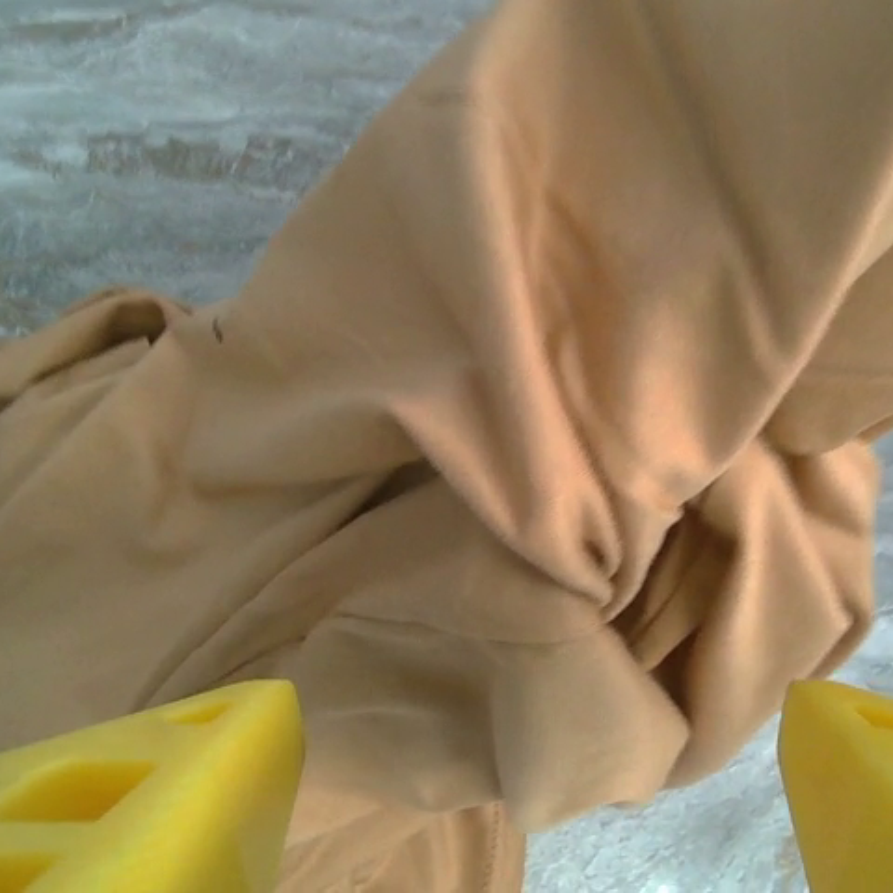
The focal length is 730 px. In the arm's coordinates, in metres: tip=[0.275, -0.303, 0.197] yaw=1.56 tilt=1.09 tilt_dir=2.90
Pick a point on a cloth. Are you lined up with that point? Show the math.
Cloth: at (510, 469)
Where the gripper would land, going straight down: (332, 832)
Gap right in the picture ~ -0.006 m, after correcting for the viewing angle (in raw pixels, the point is right of the landing spot)
Gap up in the picture ~ 0.036 m
Picture right, in the arm's axes = (cos(yaw), sin(yaw)) = (cos(1.56), sin(1.56)) = (0.011, 1.000)
Picture up, in the arm's axes = (-sin(yaw), cos(yaw)) = (-1.000, 0.011)
Move = gap right * picture right + gap up * picture up = -0.006 * (0.011, 1.000) + 0.036 * (-1.000, 0.011) = (-0.036, -0.006) m
New position = tip + move = (0.275, -0.303) + (-0.036, -0.006) = (0.239, -0.309) m
Distance to move = sqrt((-0.036)**2 + (-0.006)**2) = 0.036 m
Lined up (within 0.02 m)? 0.036 >= 0.02, so no
